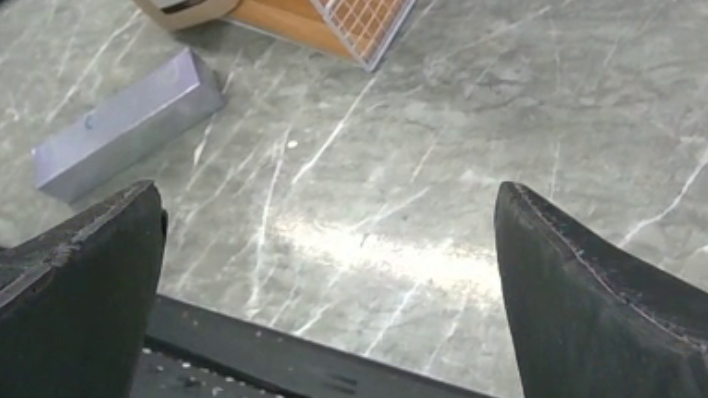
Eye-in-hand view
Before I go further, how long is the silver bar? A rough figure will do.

0.17 m

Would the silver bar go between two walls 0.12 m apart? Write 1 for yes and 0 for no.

1

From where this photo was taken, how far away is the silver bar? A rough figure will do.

0.58 m

